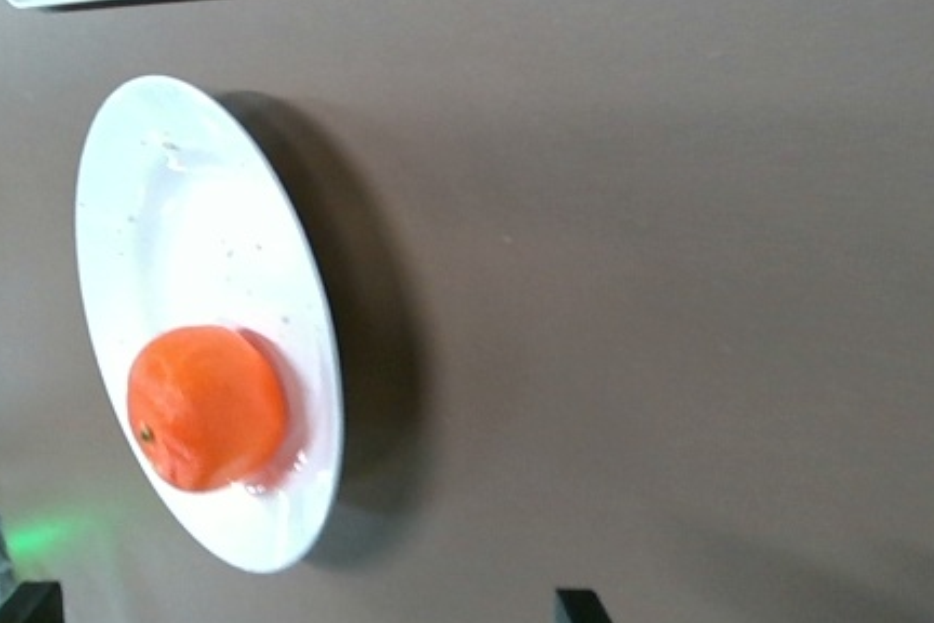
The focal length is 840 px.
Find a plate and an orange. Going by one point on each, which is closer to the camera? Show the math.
Plate: at (189, 232), depth ≈ 41.4 cm
Orange: at (204, 396), depth ≈ 35.6 cm
Depths: 35.6 < 41.4
Closer: orange
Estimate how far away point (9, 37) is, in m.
0.555
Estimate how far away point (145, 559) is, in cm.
58.2
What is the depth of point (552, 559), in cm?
28.7
